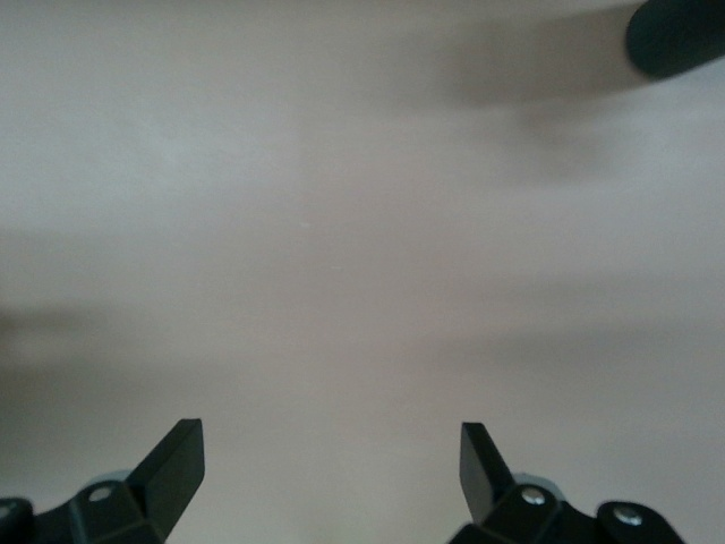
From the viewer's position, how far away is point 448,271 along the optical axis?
573 millimetres

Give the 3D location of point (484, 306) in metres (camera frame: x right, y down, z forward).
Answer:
(0.157, 0.043, 0.580)

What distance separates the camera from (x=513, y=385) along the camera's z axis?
600 mm

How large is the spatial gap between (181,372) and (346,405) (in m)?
0.23

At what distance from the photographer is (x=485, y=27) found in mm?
518

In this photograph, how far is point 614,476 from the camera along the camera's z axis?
24.49 inches

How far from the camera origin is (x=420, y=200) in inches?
21.94

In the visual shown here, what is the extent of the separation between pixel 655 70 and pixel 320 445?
2.083ft

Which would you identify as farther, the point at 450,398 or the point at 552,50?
the point at 450,398

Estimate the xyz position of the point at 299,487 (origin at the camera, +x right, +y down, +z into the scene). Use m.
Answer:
(-0.096, 0.313, 0.636)

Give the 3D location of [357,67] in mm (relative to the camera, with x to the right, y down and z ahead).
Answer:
(-10, -250, 530)

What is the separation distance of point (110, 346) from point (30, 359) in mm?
119

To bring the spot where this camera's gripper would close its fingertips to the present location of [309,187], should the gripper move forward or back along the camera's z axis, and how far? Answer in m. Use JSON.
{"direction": "forward", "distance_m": 0.393}

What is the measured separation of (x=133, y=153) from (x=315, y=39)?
0.27 meters

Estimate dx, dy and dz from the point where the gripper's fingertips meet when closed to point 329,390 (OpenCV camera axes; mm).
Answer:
(-39, 102, 443)

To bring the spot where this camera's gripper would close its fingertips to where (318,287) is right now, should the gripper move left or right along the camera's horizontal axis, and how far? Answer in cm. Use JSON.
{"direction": "left", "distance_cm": 5.0}

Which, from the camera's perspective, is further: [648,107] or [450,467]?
[450,467]

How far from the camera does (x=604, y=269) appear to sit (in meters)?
0.57

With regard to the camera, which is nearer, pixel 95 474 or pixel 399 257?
pixel 399 257

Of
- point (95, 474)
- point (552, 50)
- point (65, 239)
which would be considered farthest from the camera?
point (95, 474)

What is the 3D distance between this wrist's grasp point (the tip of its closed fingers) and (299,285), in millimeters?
426

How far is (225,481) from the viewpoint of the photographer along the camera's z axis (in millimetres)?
638

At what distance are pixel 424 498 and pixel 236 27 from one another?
67.8 centimetres

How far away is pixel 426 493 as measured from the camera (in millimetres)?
634

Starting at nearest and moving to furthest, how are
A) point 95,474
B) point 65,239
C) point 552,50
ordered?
point 552,50, point 65,239, point 95,474

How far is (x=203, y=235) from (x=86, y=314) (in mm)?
202

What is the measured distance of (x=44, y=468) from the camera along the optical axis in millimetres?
640
